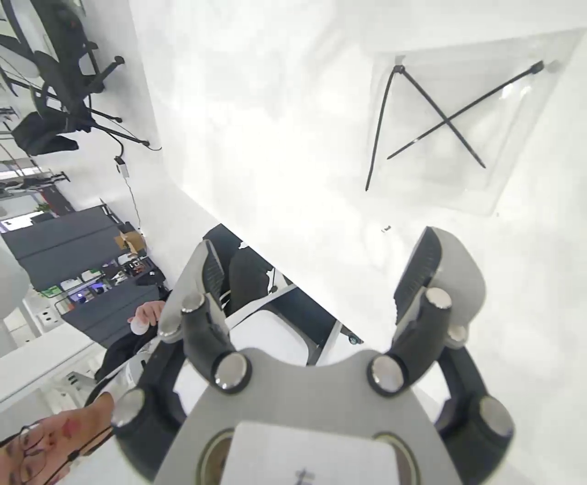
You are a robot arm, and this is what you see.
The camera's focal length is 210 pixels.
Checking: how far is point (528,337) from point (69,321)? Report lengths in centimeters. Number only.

528.9

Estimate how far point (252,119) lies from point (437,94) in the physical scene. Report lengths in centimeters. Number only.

20.5

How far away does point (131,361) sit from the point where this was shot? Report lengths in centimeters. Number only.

68.6

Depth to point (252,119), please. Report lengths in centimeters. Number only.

26.0

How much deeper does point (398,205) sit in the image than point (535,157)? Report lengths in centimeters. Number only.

6.6

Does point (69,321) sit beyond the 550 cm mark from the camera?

No

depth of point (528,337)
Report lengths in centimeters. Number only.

18.7

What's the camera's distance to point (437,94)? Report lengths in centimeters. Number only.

15.1

